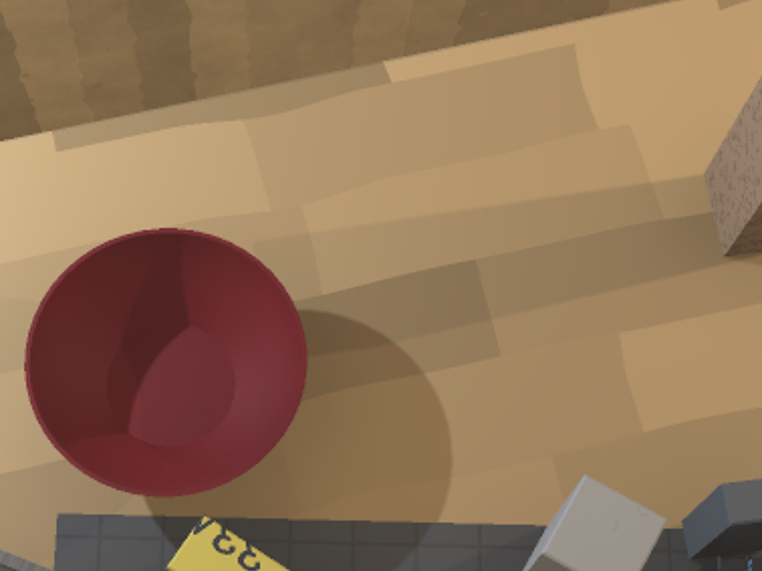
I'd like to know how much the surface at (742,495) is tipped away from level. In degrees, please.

0°.

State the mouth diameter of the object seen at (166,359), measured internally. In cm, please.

9.7 centimetres.

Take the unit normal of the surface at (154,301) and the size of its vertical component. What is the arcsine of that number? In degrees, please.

46°.

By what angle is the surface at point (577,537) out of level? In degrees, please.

0°.

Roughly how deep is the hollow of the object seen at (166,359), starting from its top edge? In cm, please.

2.9 centimetres.

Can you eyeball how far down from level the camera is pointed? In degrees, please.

69°.

